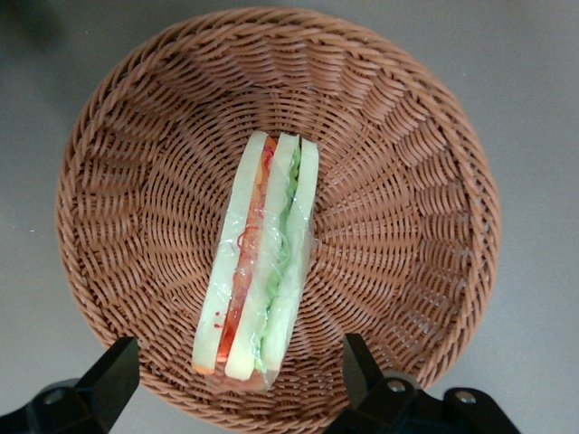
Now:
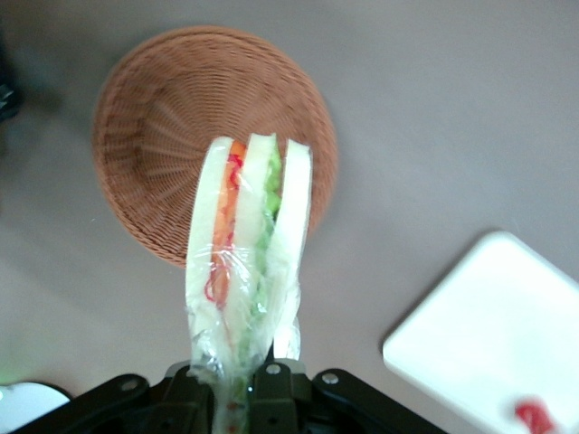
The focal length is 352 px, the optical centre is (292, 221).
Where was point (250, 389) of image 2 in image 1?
on the gripper
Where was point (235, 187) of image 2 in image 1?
moved
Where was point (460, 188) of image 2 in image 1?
out of view
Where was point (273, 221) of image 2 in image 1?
moved
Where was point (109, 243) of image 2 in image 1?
[41, 274]
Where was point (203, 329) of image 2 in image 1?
moved
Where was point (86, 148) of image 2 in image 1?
[65, 125]
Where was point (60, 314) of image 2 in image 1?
out of view
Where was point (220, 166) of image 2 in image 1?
moved
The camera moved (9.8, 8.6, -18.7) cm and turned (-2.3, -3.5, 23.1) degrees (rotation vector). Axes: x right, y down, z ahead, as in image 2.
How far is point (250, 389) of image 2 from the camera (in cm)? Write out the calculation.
Match in image 1: it moves with the camera, so can't triangulate
Depth: about 11.4 cm
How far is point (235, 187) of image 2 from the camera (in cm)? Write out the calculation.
Match in image 1: it moved, so can't triangulate
Depth: about 14.7 cm
